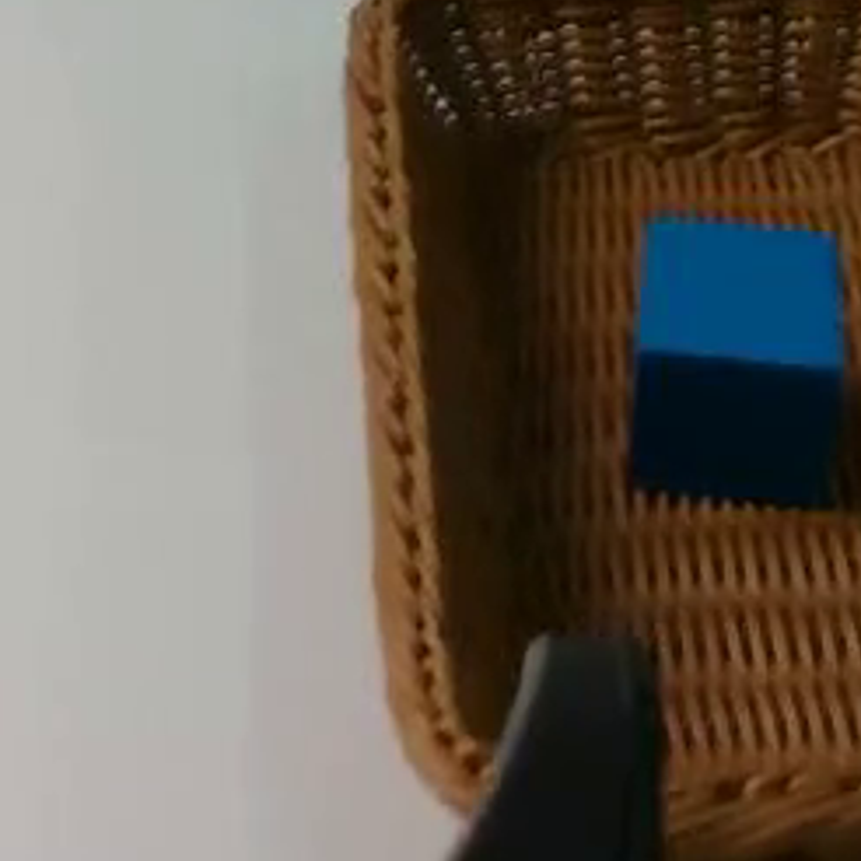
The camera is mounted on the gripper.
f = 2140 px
the blue cube width estimate ... 49 mm
lens-to-basket distance ... 489 mm
approx. length of the blue cube ... 69 mm
the basket at (x=428, y=435) ↔ the blue cube at (x=740, y=355) distance ... 77 mm
